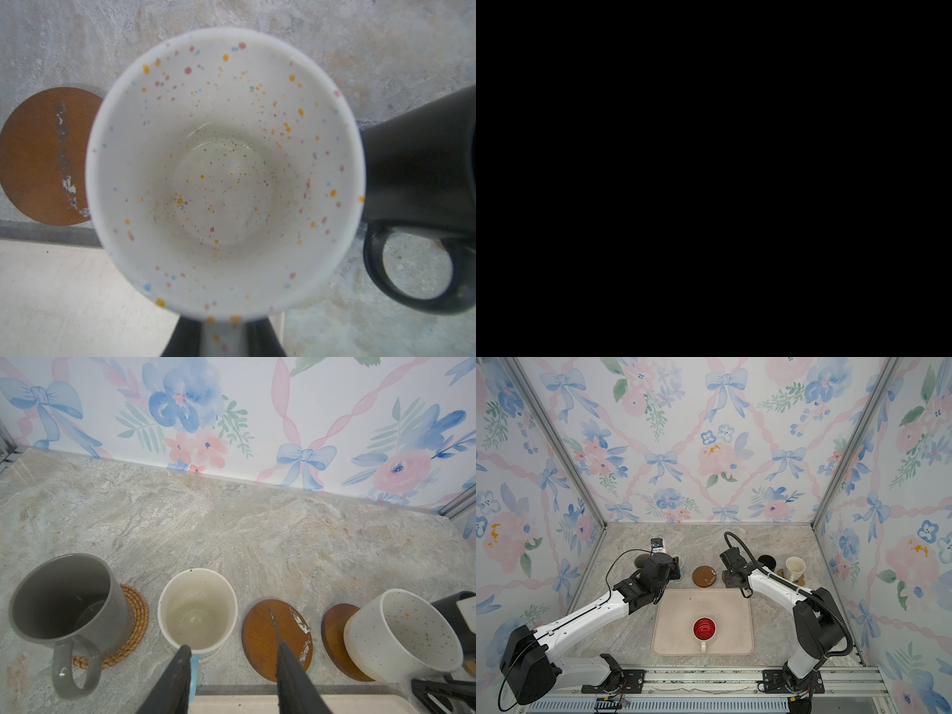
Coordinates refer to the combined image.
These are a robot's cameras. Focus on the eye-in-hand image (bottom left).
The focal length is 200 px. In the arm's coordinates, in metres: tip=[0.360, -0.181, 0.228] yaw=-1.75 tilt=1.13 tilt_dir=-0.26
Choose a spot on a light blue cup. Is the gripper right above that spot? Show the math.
Light blue cup: at (197, 609)
Going straight down, the gripper lands at: (199, 688)
Gap right in the image ≈ -0.013 m
Gap up in the image ≈ 0.090 m
Image right, in the arm's axes = (cos(yaw), sin(yaw)) = (cos(-1.75), sin(-1.75)) = (-0.178, -0.984)
Image up, in the arm's axes = (-sin(yaw), cos(yaw)) = (0.984, -0.178)
Move = gap right * image right + gap up * image up = -0.013 * (-0.178, -0.984) + 0.090 * (0.984, -0.178) = (0.091, -0.003) m
Target = tip + move = (0.360, -0.181) + (0.091, -0.003) = (0.451, -0.184) m
Distance to move = sqrt(0.091^2 + (-0.003)^2) = 0.091 m
Lined up (within 0.02 m)? 0.091 >= 0.02, so no
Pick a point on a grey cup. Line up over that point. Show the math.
Grey cup: at (64, 602)
Going straight down, the gripper lands at: (199, 688)
Gap right in the image ≈ -0.168 m
Gap up in the image ≈ 0.074 m
Image right, in the arm's axes = (cos(yaw), sin(yaw)) = (cos(-1.75), sin(-1.75)) = (-0.178, -0.984)
Image up, in the arm's axes = (-sin(yaw), cos(yaw)) = (0.984, -0.178)
Move = gap right * image right + gap up * image up = -0.168 * (-0.178, -0.984) + 0.074 * (0.984, -0.178) = (0.103, 0.152) m
Target = tip + move = (0.360, -0.181) + (0.103, 0.152) = (0.463, -0.029) m
Distance to move = sqrt(0.103^2 + 0.152^2) = 0.184 m
Already lined up (within 0.02 m)? 0.184 >= 0.02, so no
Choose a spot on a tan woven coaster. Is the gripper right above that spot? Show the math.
Tan woven coaster: at (138, 623)
Going straight down, the gripper lands at: (199, 688)
Gap right in the image ≈ -0.094 m
Gap up in the image ≈ 0.072 m
Image right, in the arm's axes = (cos(yaw), sin(yaw)) = (cos(-1.75), sin(-1.75)) = (-0.178, -0.984)
Image up, in the arm's axes = (-sin(yaw), cos(yaw)) = (0.984, -0.178)
Move = gap right * image right + gap up * image up = -0.094 * (-0.178, -0.984) + 0.072 * (0.984, -0.178) = (0.088, 0.080) m
Target = tip + move = (0.360, -0.181) + (0.088, 0.080) = (0.448, -0.101) m
Distance to move = sqrt(0.088^2 + 0.080^2) = 0.119 m
Lined up (within 0.02 m)? 0.119 >= 0.02, so no
